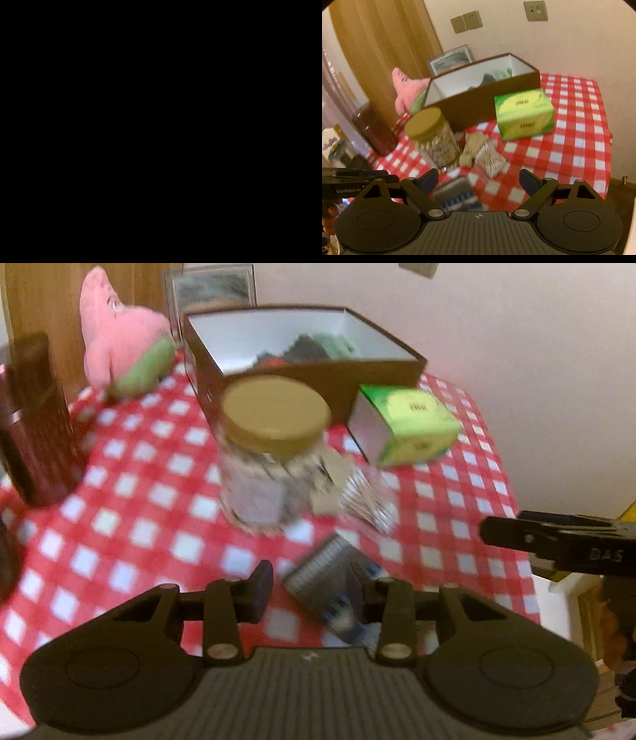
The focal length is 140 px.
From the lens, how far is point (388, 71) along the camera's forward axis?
52.8cm

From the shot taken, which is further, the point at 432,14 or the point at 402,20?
the point at 432,14

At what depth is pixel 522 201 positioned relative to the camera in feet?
0.83

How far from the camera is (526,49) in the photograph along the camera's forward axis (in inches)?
20.88

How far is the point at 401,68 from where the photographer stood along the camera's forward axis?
0.58m

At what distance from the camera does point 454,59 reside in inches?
25.44

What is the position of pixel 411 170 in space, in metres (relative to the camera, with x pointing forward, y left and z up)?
(0.388, 0.196, -0.100)

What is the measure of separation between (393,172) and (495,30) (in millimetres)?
694

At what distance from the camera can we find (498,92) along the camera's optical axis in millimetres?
375

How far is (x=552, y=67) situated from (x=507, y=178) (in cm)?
51.4

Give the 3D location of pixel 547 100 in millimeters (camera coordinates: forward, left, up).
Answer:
(302, -158, 80)

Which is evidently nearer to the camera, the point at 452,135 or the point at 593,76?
the point at 452,135

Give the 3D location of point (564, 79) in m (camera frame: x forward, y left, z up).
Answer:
(0.492, -0.348, 0.227)

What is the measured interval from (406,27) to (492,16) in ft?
1.37

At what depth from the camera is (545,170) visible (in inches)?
11.09

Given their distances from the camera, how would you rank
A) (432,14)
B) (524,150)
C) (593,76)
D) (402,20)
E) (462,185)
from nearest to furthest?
1. (462,185)
2. (524,150)
3. (593,76)
4. (402,20)
5. (432,14)

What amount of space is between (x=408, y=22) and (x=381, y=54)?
8.93 inches

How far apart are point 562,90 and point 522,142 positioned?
0.28m

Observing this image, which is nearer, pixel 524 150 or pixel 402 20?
pixel 524 150

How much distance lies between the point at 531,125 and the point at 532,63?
40.5cm

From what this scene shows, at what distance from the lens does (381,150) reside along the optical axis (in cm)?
45.2

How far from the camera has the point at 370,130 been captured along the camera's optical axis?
0.40 m

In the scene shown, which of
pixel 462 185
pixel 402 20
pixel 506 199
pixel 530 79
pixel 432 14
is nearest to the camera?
pixel 506 199
